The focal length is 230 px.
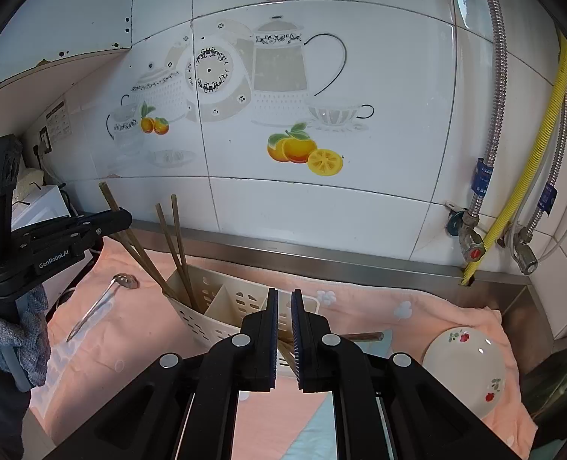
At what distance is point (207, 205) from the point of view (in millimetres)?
376

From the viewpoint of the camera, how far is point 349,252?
0.36 meters

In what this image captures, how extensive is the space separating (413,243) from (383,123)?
18.6 centimetres

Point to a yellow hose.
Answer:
(535, 164)

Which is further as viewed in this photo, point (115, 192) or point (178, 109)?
point (115, 192)

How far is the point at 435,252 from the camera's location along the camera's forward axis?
31.4 cm

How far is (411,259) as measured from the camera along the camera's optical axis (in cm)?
33.4

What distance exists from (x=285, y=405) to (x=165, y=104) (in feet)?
1.57

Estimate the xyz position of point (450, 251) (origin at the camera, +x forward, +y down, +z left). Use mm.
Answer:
(304, 32, -272)

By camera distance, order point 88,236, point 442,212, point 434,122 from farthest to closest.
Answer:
1. point 442,212
2. point 434,122
3. point 88,236

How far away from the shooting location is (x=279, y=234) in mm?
375

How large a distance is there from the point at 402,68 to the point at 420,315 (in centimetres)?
38.3

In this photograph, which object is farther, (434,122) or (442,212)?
(442,212)

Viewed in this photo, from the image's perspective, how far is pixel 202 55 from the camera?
0.23m

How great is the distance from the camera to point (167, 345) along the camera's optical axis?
333mm

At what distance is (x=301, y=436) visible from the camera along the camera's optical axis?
0.22 metres

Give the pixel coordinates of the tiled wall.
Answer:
(320, 215)

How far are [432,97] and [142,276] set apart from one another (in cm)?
61.1

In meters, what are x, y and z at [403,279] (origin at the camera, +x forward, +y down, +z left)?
(0.330, 0.077, -0.193)
